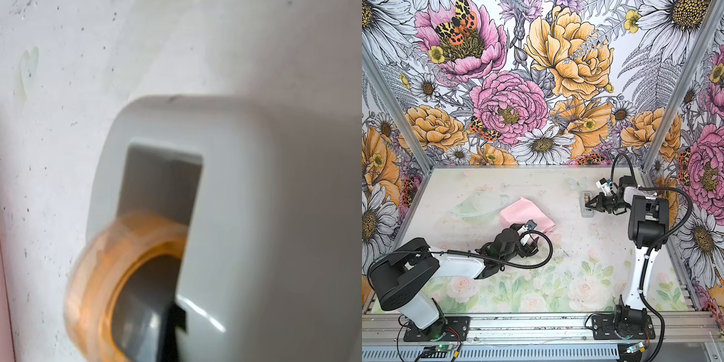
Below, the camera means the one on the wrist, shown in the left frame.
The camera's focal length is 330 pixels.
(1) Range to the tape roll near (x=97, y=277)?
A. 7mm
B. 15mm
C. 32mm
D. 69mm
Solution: D.
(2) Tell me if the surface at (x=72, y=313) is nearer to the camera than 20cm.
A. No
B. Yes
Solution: B.
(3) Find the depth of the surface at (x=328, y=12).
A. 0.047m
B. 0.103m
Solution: B.
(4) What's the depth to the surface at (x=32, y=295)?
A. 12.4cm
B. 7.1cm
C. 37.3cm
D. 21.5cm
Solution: D.
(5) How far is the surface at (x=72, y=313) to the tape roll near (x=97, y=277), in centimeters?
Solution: 1.1cm
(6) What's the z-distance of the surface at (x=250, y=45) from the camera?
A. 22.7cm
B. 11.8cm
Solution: B.
